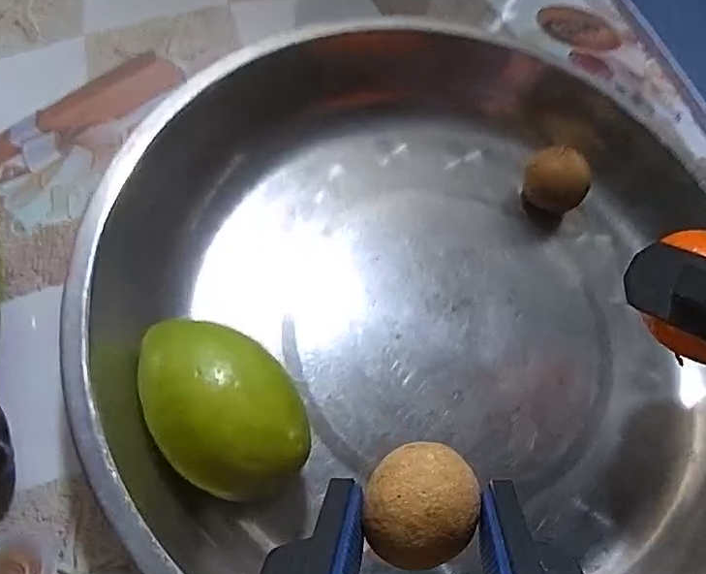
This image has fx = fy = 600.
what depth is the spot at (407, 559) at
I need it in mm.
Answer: In this image, the depth of the spot at (407, 559) is roughly 112 mm.
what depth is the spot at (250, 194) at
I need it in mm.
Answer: In this image, the depth of the spot at (250, 194) is roughly 202 mm.
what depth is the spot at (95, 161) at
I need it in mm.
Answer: In this image, the depth of the spot at (95, 161) is roughly 202 mm.
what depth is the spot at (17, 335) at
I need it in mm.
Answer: In this image, the depth of the spot at (17, 335) is roughly 170 mm.
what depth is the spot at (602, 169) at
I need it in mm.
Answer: In this image, the depth of the spot at (602, 169) is roughly 225 mm.
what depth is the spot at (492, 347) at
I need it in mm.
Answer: In this image, the depth of the spot at (492, 347) is roughly 193 mm.
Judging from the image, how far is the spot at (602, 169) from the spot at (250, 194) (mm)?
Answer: The distance of the spot at (602, 169) from the spot at (250, 194) is about 139 mm.
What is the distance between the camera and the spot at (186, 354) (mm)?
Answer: The depth of the spot at (186, 354) is 143 mm.
